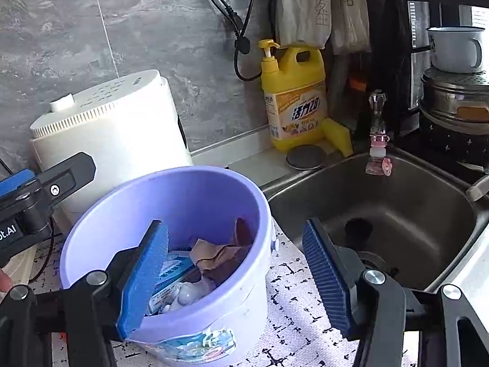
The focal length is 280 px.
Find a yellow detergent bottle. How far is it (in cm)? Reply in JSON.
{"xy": [293, 84], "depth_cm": 54.7}
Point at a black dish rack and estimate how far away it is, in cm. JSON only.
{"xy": [443, 10], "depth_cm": 47.0}
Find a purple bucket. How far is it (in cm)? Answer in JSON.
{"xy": [199, 202], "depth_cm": 31.7}
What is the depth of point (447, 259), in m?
0.391
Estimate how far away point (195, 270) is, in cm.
28.1
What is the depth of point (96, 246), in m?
0.259
